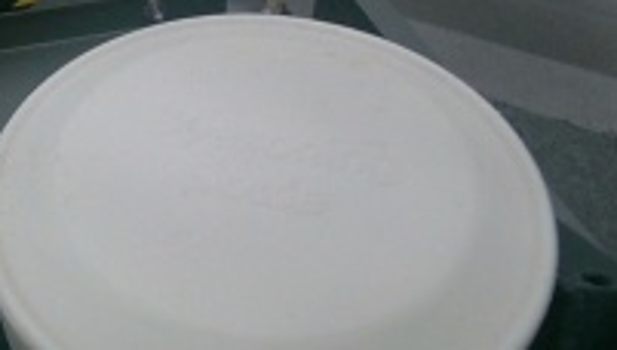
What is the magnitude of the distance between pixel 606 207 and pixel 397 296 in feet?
4.574

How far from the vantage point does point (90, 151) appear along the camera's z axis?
0.235 ft

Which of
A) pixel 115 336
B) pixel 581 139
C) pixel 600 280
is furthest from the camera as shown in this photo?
pixel 581 139

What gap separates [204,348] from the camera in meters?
0.058

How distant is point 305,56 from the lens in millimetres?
87

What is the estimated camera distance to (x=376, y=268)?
0.067 m

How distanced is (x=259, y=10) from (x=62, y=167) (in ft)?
5.499

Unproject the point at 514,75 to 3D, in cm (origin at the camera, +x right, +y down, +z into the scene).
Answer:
(44.3, -22.1, 159.2)

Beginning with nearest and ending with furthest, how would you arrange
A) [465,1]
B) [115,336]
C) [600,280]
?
[115,336], [600,280], [465,1]

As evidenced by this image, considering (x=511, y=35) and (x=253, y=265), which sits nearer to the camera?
(x=253, y=265)

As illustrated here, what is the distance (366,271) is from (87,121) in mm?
36

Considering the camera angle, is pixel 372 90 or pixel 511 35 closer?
pixel 372 90

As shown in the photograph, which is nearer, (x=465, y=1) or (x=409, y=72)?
(x=409, y=72)

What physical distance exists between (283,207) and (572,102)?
5.187ft

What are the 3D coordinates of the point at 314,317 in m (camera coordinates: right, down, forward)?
(0.000, 0.013, 0.062)

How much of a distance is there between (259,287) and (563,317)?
0.035 meters

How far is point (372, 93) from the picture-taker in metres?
0.084

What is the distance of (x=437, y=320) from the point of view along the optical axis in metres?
0.064

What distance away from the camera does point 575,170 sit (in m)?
1.415

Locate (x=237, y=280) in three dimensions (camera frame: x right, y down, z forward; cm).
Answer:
(-0.7, 1.0, 6.4)

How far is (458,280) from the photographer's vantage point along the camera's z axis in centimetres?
6.7

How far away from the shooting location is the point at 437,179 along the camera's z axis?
0.076 meters
